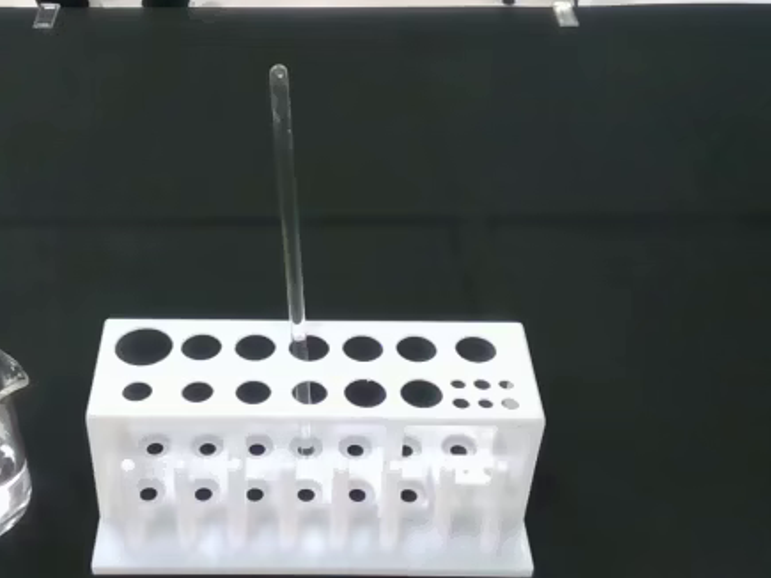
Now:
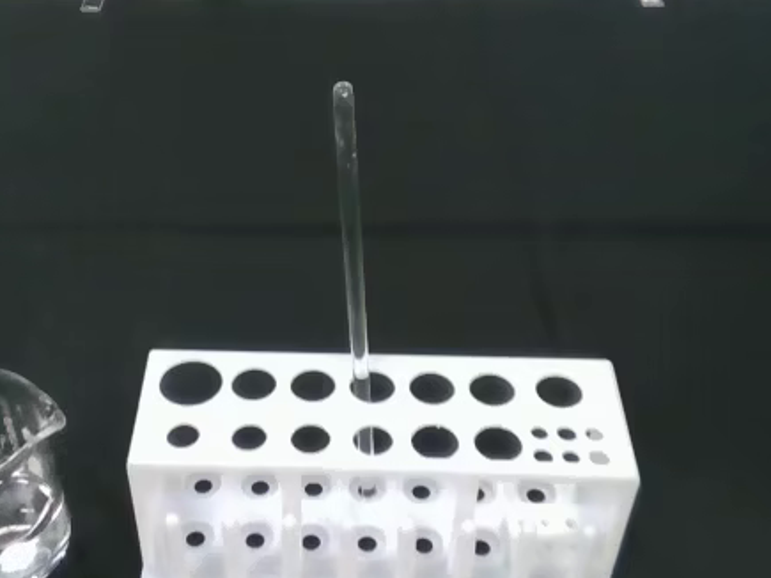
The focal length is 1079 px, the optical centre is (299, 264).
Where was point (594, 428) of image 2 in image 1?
[506, 379]
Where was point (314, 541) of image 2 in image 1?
[258, 493]
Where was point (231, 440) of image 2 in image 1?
[181, 394]
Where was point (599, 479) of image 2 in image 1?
[510, 420]
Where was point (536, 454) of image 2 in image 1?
[454, 402]
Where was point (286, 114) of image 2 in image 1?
[230, 120]
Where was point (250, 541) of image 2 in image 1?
[199, 495]
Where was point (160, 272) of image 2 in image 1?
[112, 261]
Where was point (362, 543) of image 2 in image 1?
[301, 493]
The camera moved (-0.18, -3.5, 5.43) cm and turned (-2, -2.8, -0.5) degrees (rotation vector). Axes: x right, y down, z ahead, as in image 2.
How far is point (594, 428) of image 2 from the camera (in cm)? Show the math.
In image 1: (506, 379)
Lens distortion: small
With the camera's turn undone = (506, 379) rotated by (2, 2.8, 0.5) degrees = (560, 344)
Parallax in y = 344 - 428 = -84 px
Pixels from centre = 344 - 264 = 80 px
Depth = (focal length · move down - pixels from centre · move ahead) / parallax = (1079 · (-3.5) - 80 · 5.43) / (-84) = (-3776.5 - 434.4) / (-84) = -4210.9 / (-84) = 50.1 cm
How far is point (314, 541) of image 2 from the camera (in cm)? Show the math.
In image 1: (258, 493)
Lens distortion: small
With the camera's turn undone = (258, 493) rotated by (2, 2.8, 0.5) degrees = (309, 454)
Parallax in y = 454 - 541 = -87 px
Pixels from centre = 454 - 264 = 190 px
Depth = (focal length · move down - pixels from centre · move ahead) / parallax = (1079 · (-3.5) - 190 · 5.43) / (-87) = (-3776.5 - 1031.7) / (-87) = -4808.2 / (-87) = 55.3 cm
